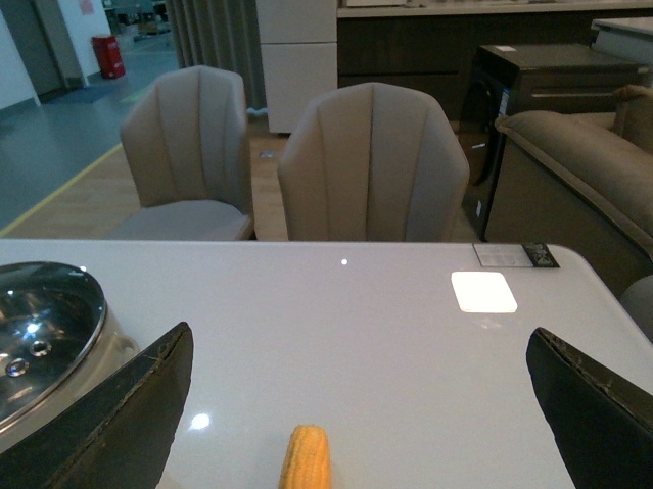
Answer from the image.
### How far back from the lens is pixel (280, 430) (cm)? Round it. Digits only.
45

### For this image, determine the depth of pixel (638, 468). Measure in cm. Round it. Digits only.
7

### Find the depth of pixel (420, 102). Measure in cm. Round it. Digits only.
102

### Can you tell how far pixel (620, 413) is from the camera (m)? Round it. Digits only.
0.07

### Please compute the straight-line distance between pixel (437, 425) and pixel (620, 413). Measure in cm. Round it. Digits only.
44

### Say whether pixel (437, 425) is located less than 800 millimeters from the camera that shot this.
Yep.

